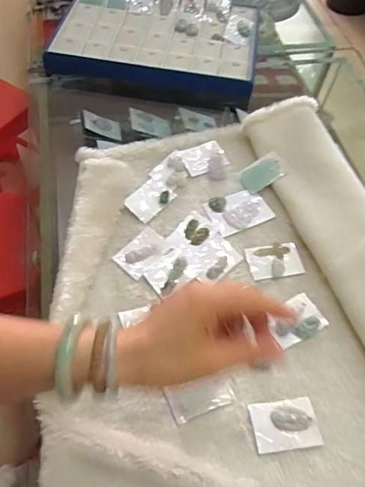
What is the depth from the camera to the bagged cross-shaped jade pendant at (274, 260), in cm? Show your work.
Opposite edges: (247, 266), (299, 256)
Physical span across the line of sight ≈ 6.4 cm
Apparent span = √((299 - 247)² + (266 - 256)²) = 53 px
Focal length ≈ 460 px
Distance from the camera = focal length · physical span / apparent span = 460 · 6.4 / 53 = 55.5 cm
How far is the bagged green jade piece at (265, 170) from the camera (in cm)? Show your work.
Opposite edges: (242, 186), (282, 160)
Physical span across the line of sight ≈ 6.6 cm
Apparent span = √((282 - 242)² + (186 - 160)²) = 48 px
Distance from the camera = focal length · physical span / apparent span = 460 · 6.6 / 48 = 63.2 cm
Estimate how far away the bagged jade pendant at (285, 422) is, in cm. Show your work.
Opposite edges: (252, 429), (317, 421)
Physical span across the line of sight ≈ 6.4 cm
Apparent span = √((317 - 252)² + (429 - 421)²) = 65 px
Distance from the camera = focal length · physical span / apparent span = 460 · 6.4 / 65 = 45.3 cm
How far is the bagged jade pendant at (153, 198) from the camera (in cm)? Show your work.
Opposite edges: (133, 215), (165, 184)
Physical span across the line of sight ≈ 5.9 cm
Apparent span = √((165 - 133)² + (215 - 184)²) = 45 px
Distance from the camera = focal length · physical span / apparent span = 460 · 5.9 / 45 = 60.3 cm
